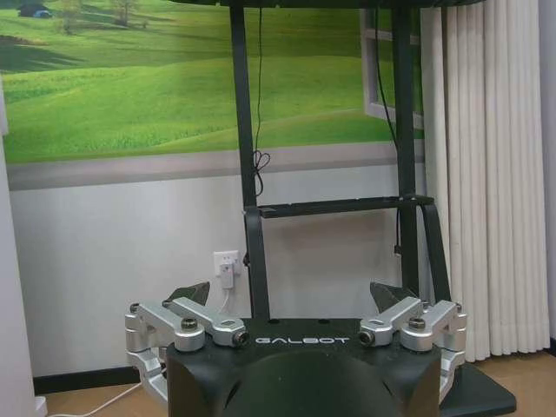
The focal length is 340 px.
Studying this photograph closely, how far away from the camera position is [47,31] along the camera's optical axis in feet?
3.457

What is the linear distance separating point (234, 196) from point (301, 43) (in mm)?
562

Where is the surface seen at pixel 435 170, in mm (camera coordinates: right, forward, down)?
(529, 1103, -133)

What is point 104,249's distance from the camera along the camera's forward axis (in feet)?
3.709

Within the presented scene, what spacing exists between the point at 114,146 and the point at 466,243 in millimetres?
1194

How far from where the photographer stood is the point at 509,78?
108.0 centimetres

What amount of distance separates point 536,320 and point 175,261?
1250 millimetres

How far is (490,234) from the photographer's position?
111.7cm

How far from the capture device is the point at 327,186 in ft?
3.913

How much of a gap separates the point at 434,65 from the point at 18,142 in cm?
134.5

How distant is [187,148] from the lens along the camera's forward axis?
113.0 centimetres

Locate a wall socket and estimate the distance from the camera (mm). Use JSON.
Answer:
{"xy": [226, 265], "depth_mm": 1151}

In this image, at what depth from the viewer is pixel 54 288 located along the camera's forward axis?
1.122 metres

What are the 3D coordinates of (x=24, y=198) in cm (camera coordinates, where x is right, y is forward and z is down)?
(-80.1, 108.7, -4.2)

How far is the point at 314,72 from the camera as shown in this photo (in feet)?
3.780
